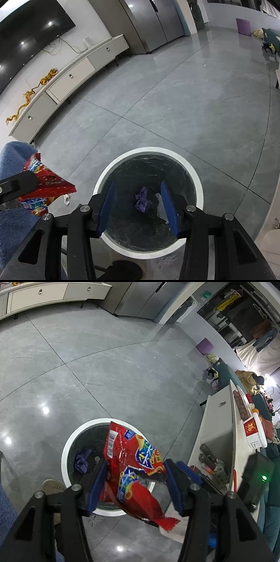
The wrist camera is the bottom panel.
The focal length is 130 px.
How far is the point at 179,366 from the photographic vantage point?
4.510ft

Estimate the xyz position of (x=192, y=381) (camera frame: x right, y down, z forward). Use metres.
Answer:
(0.610, -0.475, 1.394)

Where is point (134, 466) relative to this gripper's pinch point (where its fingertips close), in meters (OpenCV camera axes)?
(0.000, 0.001, -0.012)

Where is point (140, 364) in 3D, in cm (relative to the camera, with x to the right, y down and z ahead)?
(0.5, -45.2, 97.6)

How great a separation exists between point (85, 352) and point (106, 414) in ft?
1.60

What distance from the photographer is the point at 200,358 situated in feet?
7.20

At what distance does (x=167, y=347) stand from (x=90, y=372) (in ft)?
4.06

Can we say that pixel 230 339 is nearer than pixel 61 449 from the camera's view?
No

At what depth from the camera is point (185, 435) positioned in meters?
0.90

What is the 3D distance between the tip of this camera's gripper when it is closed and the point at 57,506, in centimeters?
8.5

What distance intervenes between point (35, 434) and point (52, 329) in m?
0.87

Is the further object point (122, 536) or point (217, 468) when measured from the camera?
point (217, 468)

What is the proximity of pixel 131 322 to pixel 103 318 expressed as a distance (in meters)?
0.43

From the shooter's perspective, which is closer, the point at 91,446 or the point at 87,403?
the point at 91,446

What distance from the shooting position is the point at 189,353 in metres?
1.89

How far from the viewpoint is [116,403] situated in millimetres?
702

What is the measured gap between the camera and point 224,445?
62.3 cm

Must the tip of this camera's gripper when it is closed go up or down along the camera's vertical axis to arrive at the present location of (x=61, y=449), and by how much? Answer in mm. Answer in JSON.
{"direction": "down", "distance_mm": 72}

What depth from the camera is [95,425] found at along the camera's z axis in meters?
0.32

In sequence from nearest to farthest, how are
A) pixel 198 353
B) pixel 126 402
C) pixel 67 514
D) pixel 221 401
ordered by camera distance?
pixel 67 514, pixel 126 402, pixel 221 401, pixel 198 353

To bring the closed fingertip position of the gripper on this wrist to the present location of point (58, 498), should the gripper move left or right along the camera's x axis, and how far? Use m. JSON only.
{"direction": "left", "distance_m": 0.053}

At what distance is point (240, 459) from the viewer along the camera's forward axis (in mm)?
372

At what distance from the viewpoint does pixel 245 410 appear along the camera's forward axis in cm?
55.9

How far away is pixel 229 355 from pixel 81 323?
337.0 cm

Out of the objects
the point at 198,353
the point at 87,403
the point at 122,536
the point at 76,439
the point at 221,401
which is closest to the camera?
the point at 76,439

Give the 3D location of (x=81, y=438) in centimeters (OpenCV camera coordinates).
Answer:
(-15.6, 4.3, 32.2)
